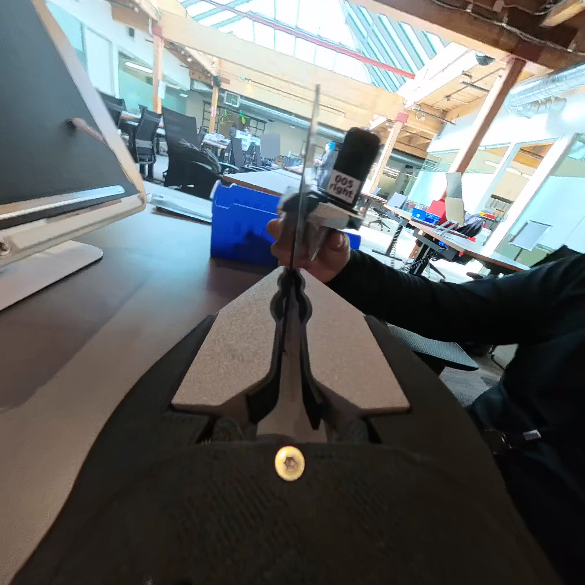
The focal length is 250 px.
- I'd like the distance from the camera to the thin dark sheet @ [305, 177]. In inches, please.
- About 6.3 in
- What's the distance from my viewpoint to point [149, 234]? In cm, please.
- About 45.0 cm
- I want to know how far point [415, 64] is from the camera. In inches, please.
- About 189.0 in
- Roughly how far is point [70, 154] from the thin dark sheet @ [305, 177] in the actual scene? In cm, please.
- About 25.2 cm
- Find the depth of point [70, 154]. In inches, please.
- About 9.6 in
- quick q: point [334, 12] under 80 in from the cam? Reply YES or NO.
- NO
